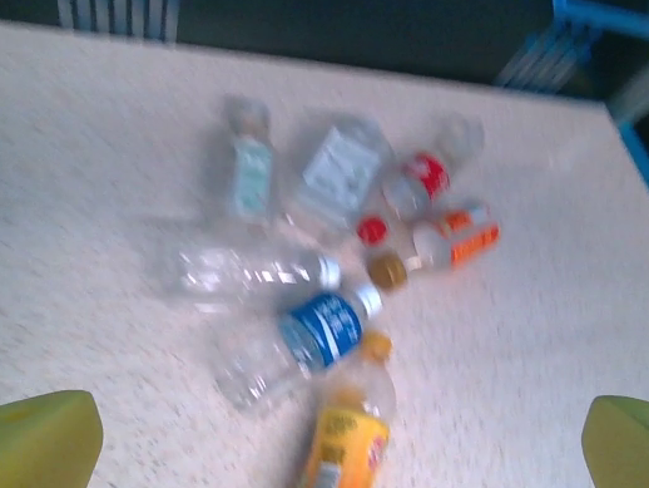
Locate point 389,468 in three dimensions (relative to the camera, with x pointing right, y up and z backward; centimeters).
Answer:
(5.8, -20.1, -43.7)

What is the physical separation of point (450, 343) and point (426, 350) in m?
0.032

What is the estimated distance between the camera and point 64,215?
449 mm

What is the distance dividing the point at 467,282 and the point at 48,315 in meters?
0.427

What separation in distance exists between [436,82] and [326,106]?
20.7 centimetres

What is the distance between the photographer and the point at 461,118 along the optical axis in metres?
0.703

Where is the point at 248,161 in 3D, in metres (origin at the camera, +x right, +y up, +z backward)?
(-0.073, 0.080, -0.470)

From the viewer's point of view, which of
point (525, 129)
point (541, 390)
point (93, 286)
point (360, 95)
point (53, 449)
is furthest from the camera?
point (525, 129)

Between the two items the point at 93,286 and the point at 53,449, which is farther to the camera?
the point at 93,286

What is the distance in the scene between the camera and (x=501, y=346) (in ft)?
1.767

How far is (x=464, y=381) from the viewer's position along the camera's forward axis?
1.648 feet

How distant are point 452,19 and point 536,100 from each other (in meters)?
0.243

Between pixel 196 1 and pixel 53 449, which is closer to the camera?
pixel 53 449

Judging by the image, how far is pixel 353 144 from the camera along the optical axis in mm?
536

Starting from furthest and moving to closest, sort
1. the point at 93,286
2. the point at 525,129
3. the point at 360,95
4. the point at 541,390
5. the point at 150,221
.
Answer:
1. the point at 525,129
2. the point at 360,95
3. the point at 541,390
4. the point at 150,221
5. the point at 93,286

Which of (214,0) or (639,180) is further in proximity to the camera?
(639,180)

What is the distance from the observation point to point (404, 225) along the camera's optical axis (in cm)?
57.0

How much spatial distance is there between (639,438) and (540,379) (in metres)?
0.512

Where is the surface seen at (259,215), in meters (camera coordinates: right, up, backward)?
(-0.059, 0.026, -0.450)

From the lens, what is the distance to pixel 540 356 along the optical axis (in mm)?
550

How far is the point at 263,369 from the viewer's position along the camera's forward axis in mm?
443

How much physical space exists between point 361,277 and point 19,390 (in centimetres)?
31.9

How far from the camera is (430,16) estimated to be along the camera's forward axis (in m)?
0.624
